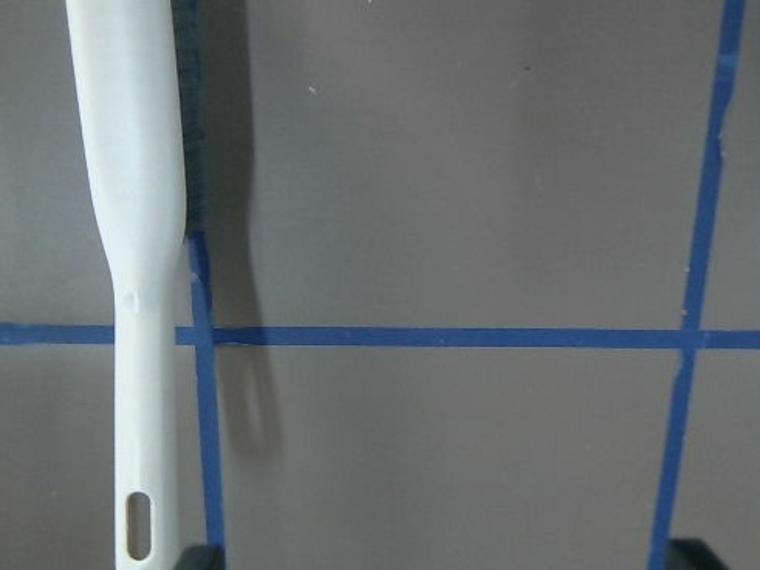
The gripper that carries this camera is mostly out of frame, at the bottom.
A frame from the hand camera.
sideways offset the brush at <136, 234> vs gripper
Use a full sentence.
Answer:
Lining my fingers up with the brush at <136, 234> takes a sideways move of 112 mm to the left.
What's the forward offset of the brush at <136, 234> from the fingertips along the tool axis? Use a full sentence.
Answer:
The fingertips would draw level with the brush at <136, 234> after a forward move of 132 mm.
